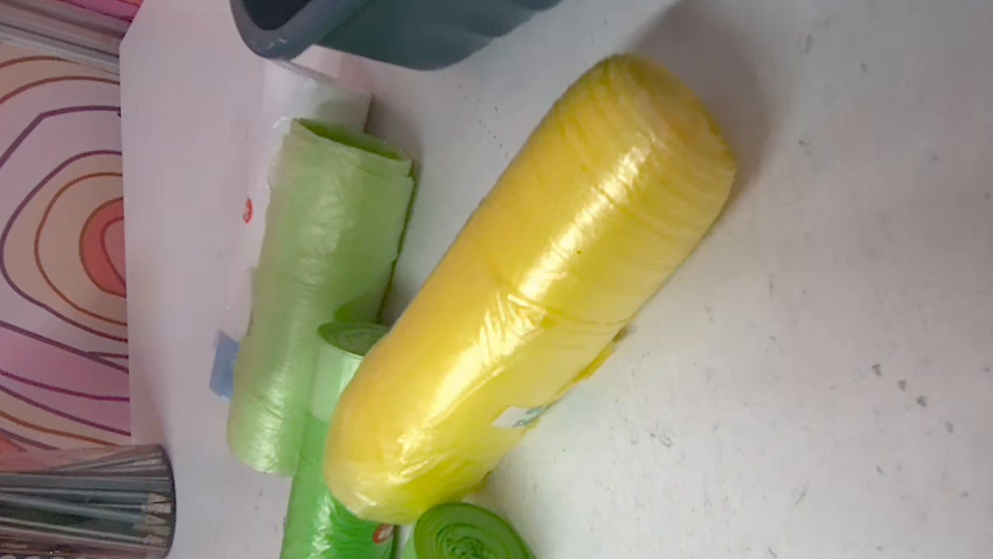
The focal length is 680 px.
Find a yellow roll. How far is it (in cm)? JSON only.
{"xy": [612, 191], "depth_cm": 16.3}
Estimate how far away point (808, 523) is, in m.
0.17
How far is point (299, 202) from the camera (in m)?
0.26
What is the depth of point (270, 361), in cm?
28.4
